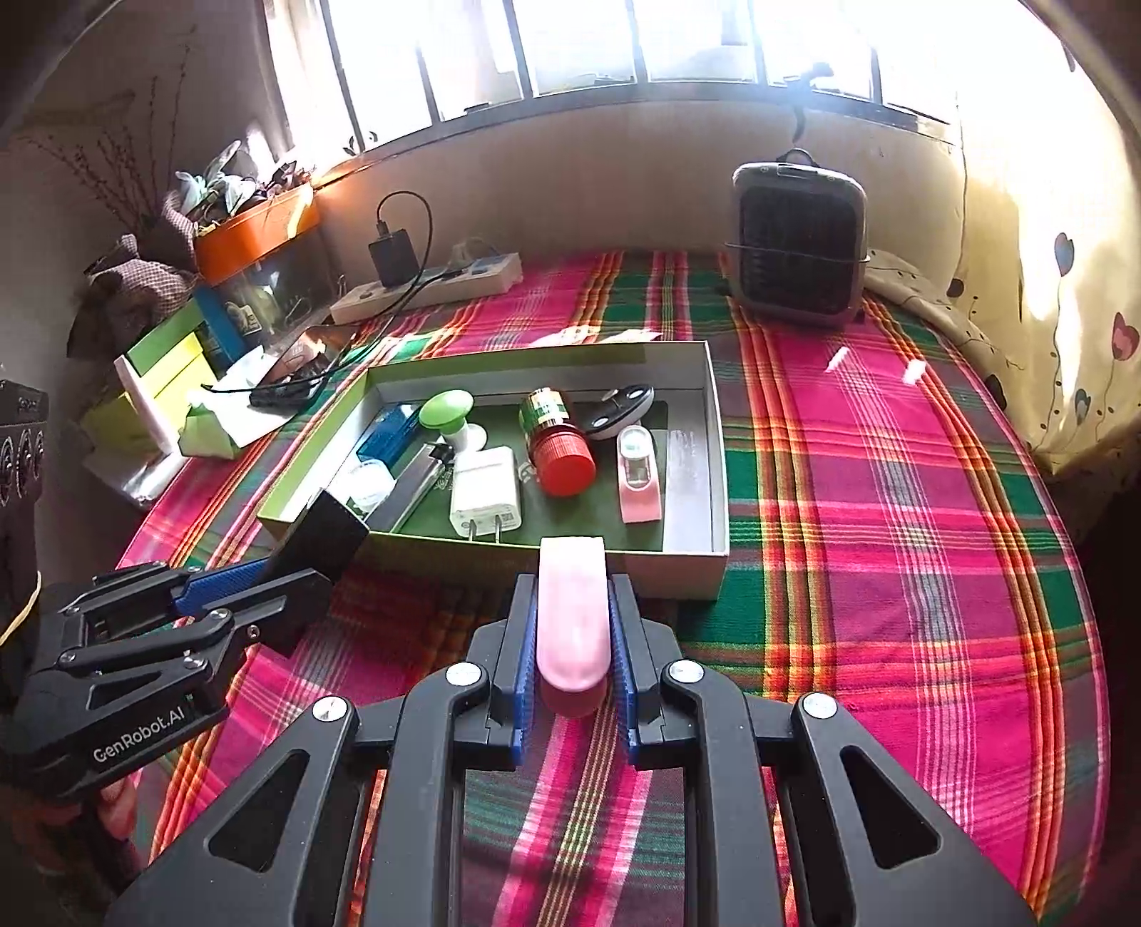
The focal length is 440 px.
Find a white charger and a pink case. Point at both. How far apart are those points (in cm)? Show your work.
White charger: at (485, 484), depth ≈ 21.0 cm
Pink case: at (572, 635), depth ≈ 9.9 cm
Difference in the image plane ≈ 5.3 cm
Depth difference = 21.0 - 9.9 = 11.1 cm
Straight-line distance = sqrt(difference in the image plane^2 + depth difference^2) = sqrt(5.3^2 + 11.1^2) = 12.3 cm
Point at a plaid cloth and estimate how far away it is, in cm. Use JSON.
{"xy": [905, 574], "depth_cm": 15.5}
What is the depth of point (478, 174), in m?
0.469
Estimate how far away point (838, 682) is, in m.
0.133
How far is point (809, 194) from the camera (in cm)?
23.9
